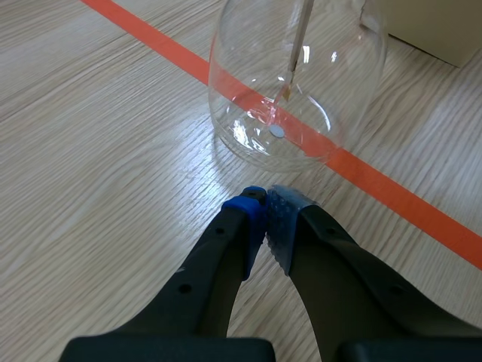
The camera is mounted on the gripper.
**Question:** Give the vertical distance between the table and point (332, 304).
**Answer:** Around 5.5 cm.

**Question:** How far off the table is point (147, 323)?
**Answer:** Around 8.4 cm.

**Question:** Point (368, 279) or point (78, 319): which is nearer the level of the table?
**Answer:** Point (78, 319).

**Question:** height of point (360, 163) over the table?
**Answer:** Around 0.0 cm.

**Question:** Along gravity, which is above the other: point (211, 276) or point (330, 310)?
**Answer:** Point (211, 276).

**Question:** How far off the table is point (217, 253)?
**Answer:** Around 6.6 cm.

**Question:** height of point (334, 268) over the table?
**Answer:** Around 6.3 cm.

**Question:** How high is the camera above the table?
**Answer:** Around 16.1 cm.

